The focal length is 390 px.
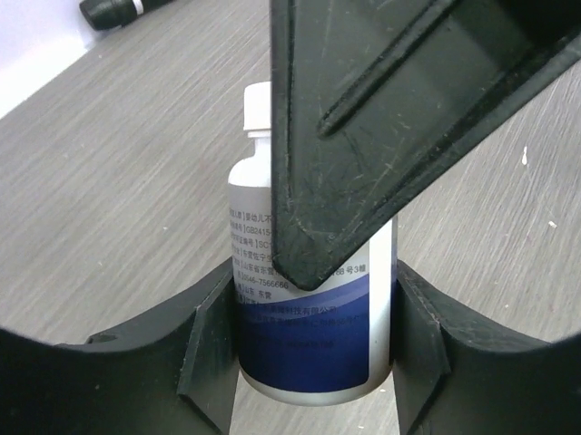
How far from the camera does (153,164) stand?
453mm

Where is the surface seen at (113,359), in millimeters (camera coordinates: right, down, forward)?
(-24, 19, 54)

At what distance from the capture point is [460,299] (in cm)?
36.4

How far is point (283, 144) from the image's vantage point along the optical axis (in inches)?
3.34

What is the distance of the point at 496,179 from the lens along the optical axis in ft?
1.382

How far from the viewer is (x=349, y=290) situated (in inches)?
3.97

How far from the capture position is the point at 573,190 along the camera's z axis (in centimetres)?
41.0

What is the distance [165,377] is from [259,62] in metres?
0.508

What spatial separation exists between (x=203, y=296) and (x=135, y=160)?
39.3 cm

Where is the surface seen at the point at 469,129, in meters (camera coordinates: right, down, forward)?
(0.036, -0.018, 0.075)

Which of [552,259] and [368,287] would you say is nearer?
[368,287]

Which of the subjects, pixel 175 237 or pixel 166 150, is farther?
pixel 166 150

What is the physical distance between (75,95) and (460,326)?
1.812 feet

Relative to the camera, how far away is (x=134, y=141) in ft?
1.541

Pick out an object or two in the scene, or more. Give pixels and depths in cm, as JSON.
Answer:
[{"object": "white bottle", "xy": [319, 354], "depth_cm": 10.4}]

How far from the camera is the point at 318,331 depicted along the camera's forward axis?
0.102 m

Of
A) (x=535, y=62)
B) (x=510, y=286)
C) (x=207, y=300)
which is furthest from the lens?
(x=510, y=286)
